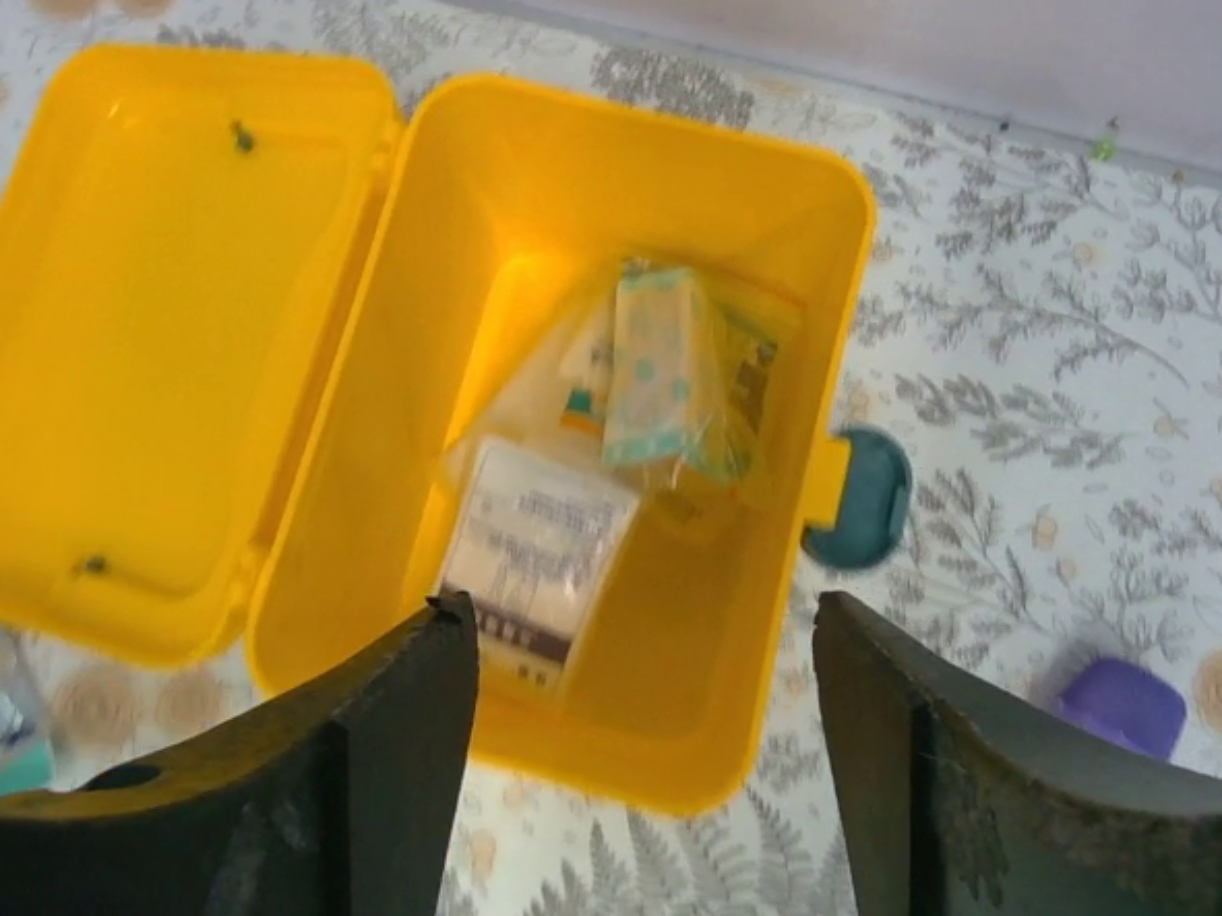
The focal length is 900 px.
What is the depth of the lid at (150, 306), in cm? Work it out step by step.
Actual span ≈ 21.8 cm
Edge pixels: (40, 626), (239, 54)
Span in pixels = √((239 - 40)² + (626 - 54)²) = 606 px
Distance from the camera = focal length · actual span / span in pixels = 900 · 21.8 / 606 = 32.4 cm
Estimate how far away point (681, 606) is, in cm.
38.7
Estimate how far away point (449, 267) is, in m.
0.354
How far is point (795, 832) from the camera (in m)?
0.377
